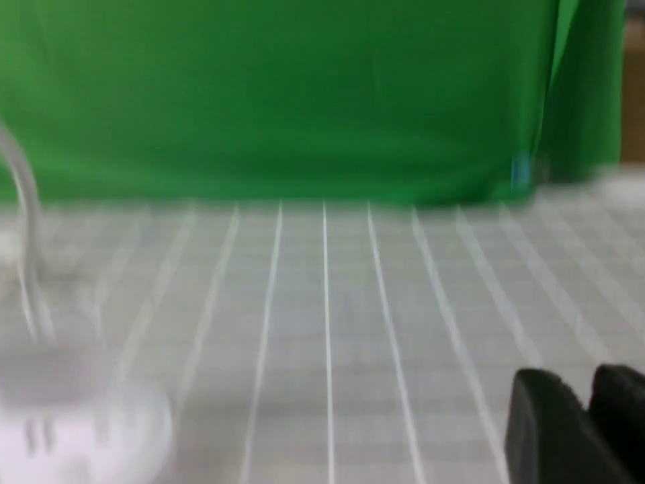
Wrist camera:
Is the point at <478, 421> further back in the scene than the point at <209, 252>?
nope
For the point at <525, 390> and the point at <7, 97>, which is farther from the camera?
The point at <7, 97> is deeper.
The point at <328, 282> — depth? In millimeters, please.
About 544mm.
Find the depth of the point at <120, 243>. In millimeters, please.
Roughly 625mm.
